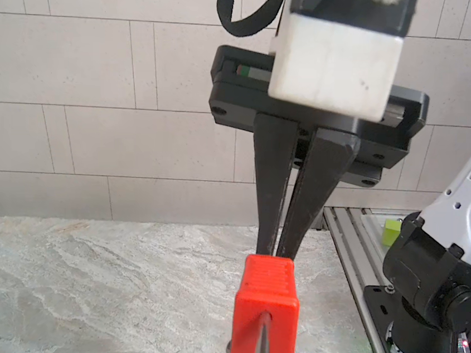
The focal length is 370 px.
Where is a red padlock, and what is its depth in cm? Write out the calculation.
Pixel: (263, 305)
Edges: (232, 326), (296, 333)
Span in pixels = √((296 − 232)² + (333 − 326)²) = 64 px
True span ≈ 2.1 cm
Distance = focal length × true span ÷ span in pixels = 370 × 2.1 ÷ 64 = 12.1 cm
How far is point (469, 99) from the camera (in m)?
0.646
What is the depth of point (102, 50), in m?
0.605
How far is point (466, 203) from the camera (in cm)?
34.4
